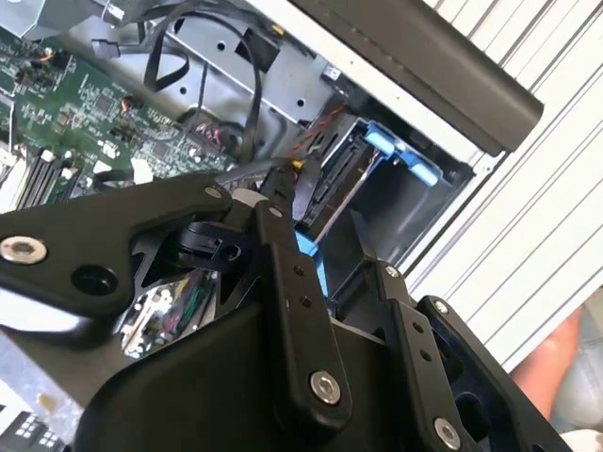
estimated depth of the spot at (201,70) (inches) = 13
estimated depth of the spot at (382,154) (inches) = 8
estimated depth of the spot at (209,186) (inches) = 4
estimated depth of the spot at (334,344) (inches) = 3
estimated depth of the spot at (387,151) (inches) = 8
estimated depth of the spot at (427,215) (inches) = 9
